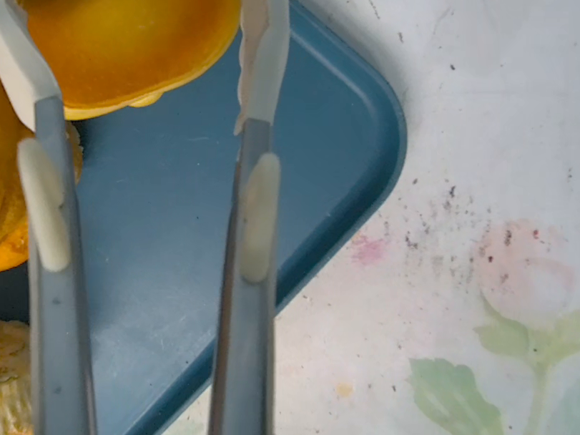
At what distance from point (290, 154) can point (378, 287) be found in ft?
0.224

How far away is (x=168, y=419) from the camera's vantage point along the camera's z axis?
0.790ft

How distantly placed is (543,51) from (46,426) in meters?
0.213

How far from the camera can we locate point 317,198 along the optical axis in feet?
0.736

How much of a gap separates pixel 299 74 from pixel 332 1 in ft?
0.097

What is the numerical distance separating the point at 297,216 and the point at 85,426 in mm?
160

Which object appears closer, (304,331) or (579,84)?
(579,84)

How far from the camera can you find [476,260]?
0.235 metres

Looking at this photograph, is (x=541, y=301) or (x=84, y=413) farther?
(x=541, y=301)

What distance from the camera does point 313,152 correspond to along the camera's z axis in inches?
8.61

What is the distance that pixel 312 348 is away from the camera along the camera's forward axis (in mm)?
246

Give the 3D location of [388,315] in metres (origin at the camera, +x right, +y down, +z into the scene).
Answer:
(0.040, 0.040, 0.242)

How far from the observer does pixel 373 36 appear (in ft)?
0.692

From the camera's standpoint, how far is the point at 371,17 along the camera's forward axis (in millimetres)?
209

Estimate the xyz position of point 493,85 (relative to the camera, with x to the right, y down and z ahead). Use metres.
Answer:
(0.074, -0.049, 0.217)

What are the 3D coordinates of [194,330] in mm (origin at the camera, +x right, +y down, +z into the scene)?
(-48, 53, 241)

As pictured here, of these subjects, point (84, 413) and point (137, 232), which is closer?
point (84, 413)

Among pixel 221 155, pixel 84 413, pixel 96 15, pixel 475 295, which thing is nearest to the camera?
pixel 84 413

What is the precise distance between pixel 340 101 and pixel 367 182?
3.4 centimetres

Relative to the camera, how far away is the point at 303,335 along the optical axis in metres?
0.244

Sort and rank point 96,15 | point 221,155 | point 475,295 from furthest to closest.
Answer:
1. point 475,295
2. point 221,155
3. point 96,15

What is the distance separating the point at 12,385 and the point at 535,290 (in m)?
0.221

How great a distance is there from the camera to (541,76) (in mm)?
217
